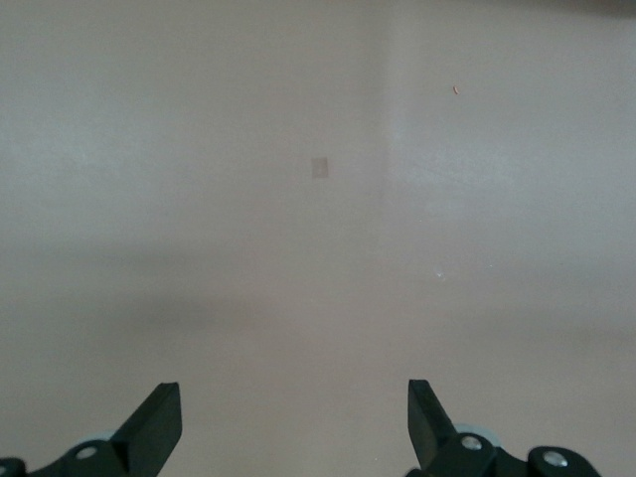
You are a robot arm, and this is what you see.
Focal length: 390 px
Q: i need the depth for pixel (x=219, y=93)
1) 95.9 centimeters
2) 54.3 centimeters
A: 2
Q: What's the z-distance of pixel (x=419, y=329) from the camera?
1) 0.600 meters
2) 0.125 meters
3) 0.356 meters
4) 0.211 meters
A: 1
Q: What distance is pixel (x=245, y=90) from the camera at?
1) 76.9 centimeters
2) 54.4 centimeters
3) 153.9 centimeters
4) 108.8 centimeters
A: 2
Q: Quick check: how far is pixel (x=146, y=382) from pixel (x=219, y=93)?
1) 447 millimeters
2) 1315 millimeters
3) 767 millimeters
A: 1
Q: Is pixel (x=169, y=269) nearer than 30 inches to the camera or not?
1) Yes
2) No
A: 1
